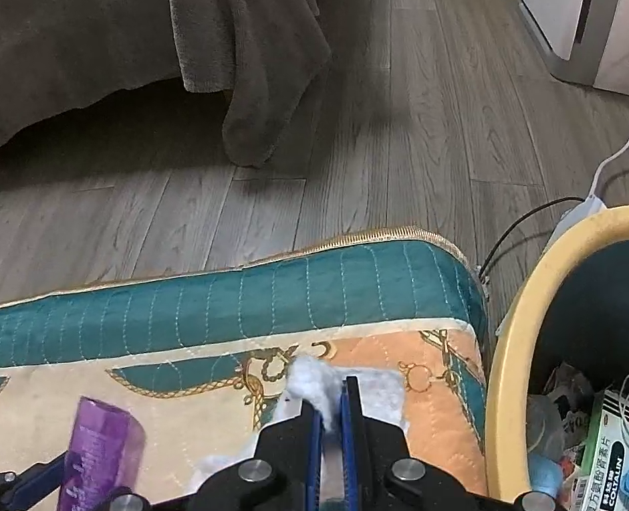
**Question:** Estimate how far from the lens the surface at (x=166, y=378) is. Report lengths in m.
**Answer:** The surface at (x=166, y=378) sits about 0.216 meters away.

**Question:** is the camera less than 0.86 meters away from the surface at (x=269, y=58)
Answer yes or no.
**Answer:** Yes

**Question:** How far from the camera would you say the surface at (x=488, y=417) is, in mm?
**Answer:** The surface at (x=488, y=417) sits about 154 millimeters away.

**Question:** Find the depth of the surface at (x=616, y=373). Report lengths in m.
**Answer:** That's 0.308 meters.

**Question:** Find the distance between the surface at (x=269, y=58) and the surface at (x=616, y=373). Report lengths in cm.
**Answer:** About 60.5 centimeters, straight-line.

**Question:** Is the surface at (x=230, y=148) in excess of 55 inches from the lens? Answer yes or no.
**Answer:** No

